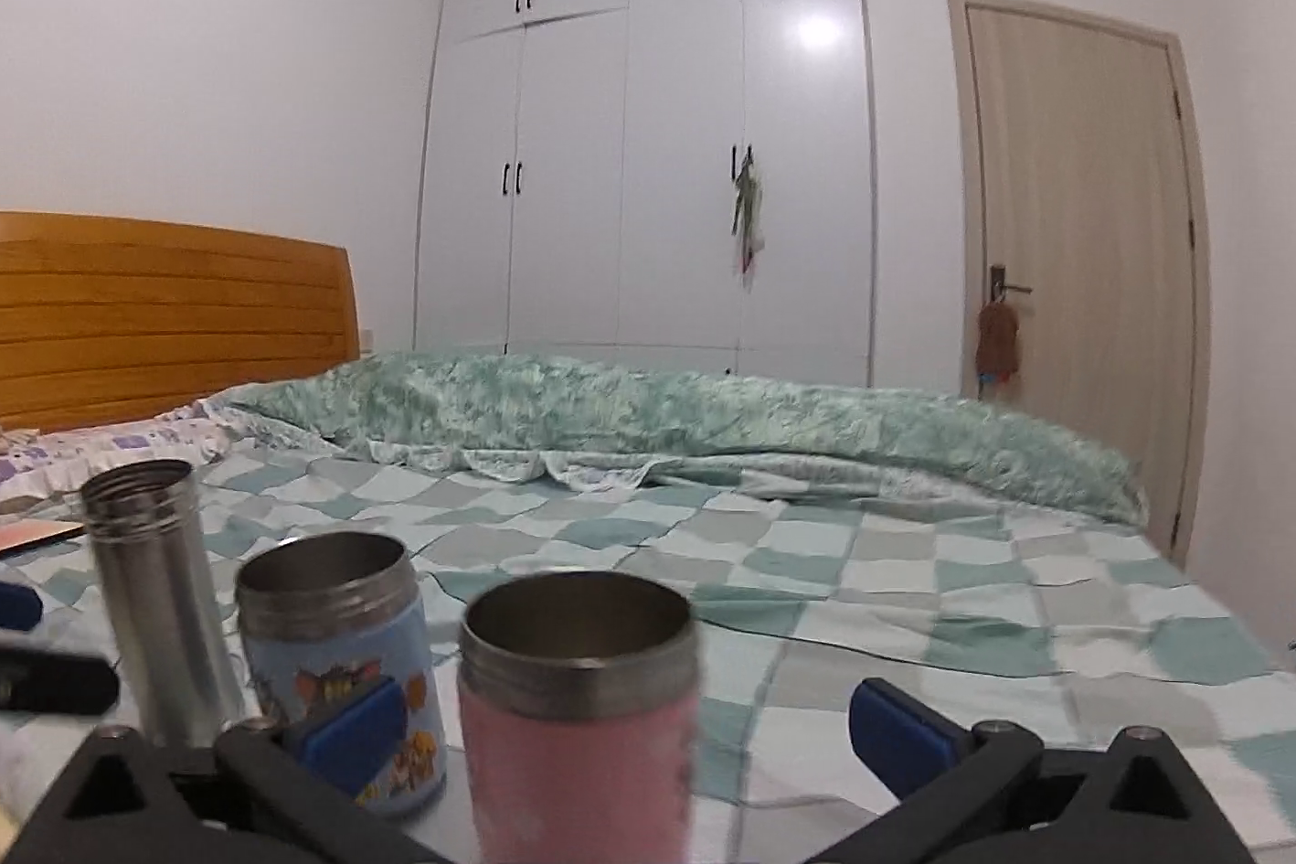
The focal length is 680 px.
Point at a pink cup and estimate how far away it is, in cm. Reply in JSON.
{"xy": [579, 668], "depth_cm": 18.7}
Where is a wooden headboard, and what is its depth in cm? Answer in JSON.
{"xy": [132, 334], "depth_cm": 130.7}
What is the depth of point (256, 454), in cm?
104.6
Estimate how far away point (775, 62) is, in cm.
193.4
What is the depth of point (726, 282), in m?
2.167
